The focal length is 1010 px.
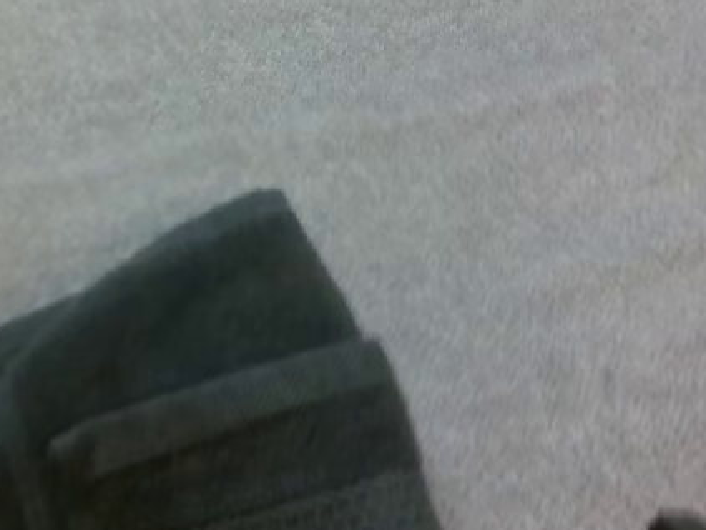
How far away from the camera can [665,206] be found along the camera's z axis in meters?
0.33

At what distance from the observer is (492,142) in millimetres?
320

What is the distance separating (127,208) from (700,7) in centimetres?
19.9

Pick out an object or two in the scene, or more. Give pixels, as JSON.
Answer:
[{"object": "folded towel", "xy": [243, 469]}]

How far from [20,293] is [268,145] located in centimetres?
8.8

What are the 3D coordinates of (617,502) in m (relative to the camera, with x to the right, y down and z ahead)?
(0.078, 0.070, 0.304)

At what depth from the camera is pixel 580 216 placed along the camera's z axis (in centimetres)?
32.1

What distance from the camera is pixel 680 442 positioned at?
0.31 m

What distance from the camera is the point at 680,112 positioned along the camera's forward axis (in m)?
0.33

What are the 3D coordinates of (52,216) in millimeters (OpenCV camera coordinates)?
(-92, -15, 309)

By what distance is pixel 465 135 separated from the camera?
1.049ft

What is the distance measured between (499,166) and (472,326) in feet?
0.17

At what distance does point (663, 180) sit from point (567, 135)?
34 mm

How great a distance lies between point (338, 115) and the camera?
31.8cm

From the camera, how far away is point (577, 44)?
1.080 feet
